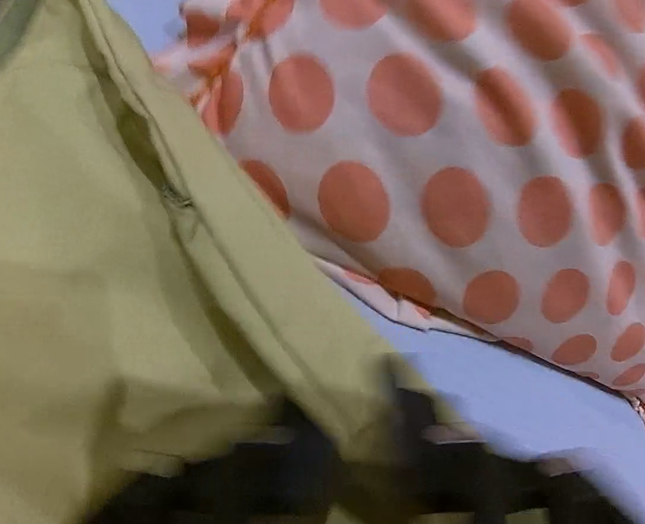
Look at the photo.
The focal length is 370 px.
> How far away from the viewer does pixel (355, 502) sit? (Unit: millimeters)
Around 96 millimeters.
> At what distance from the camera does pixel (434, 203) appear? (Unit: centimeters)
The depth is 11.5 centimeters.
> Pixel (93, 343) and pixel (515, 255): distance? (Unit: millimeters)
Around 148 millimeters.
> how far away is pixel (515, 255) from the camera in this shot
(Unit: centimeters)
About 11.9 centimeters from the camera.
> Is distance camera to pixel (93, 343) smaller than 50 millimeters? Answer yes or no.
no
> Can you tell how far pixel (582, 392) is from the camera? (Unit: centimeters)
Pixel (582, 392) sits about 17.1 centimeters away.
